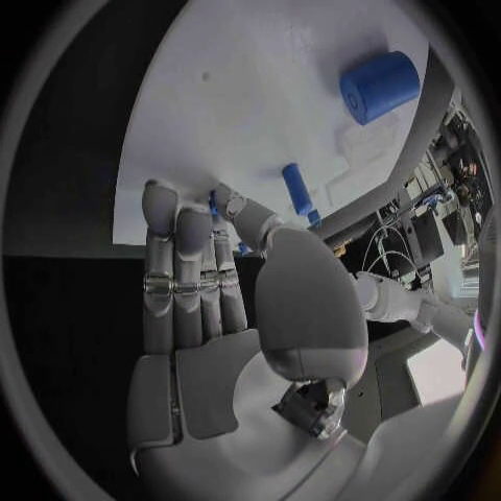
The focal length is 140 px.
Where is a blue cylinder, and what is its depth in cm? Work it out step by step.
Position in the image: (300, 197)
Edge pixels: (288, 165), (306, 215)
Span in the image = √((306 − 288)² + (215 − 165)²) = 53 px
Actual span ≈ 4.1 cm
Depth = focal length × actual span / span in the image = 140 × 4.1 / 53 = 10.8 cm
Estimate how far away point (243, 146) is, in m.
0.097
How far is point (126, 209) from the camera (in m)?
0.106
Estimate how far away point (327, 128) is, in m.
0.097
